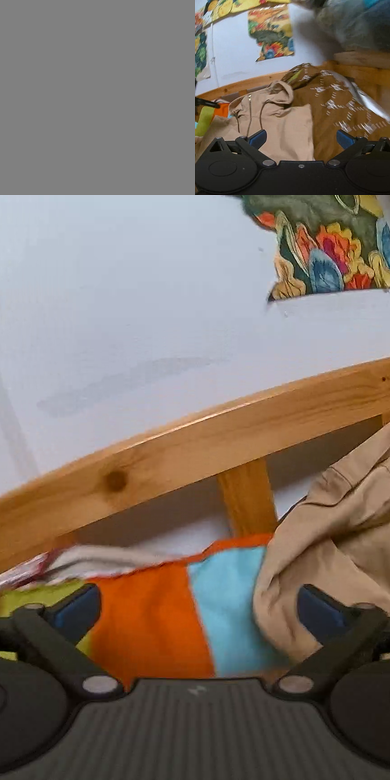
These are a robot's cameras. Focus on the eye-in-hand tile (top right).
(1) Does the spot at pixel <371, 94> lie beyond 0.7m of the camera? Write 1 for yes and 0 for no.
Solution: 0
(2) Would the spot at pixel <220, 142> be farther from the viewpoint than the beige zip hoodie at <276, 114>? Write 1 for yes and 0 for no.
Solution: 0
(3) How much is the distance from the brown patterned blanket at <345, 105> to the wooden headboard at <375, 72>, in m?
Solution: That's roughly 0.158m.
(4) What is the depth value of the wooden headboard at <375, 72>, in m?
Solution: Approximately 0.291m.
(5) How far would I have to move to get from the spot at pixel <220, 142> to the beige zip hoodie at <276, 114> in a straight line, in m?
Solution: ~0.332m
